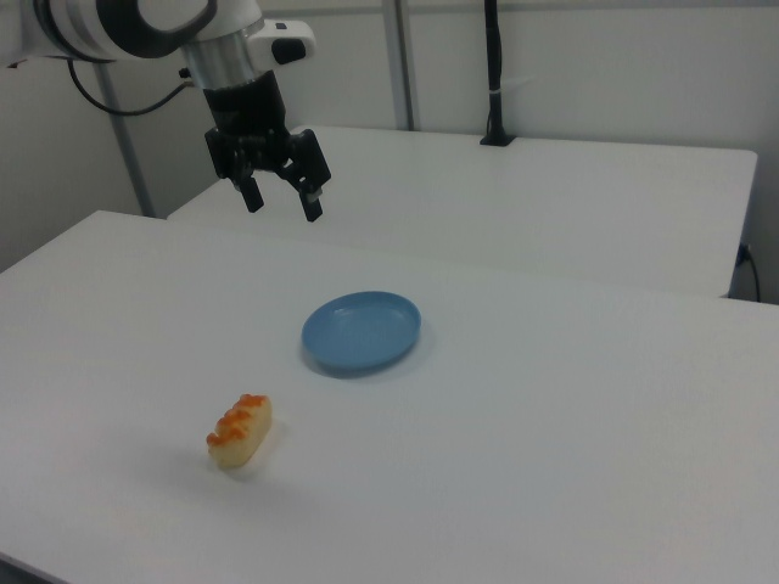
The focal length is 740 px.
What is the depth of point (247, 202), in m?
0.867
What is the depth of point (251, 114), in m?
0.752
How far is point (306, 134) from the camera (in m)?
0.767
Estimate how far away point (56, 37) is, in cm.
66.5
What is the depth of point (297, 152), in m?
0.766
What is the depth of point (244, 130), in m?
0.759
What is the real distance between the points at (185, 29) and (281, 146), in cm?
16.4
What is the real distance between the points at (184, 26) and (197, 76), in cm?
9.2
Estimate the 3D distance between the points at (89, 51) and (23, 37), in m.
0.061
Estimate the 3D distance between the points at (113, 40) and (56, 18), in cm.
6.9
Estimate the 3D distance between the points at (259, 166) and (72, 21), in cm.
24.1
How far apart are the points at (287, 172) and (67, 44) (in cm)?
24.0
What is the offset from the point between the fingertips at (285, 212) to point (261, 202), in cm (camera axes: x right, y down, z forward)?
-3.3, -1.4, 2.5
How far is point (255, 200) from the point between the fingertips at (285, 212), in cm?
4.4
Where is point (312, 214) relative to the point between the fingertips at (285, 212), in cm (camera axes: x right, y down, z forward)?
3.5, 0.7, -3.6
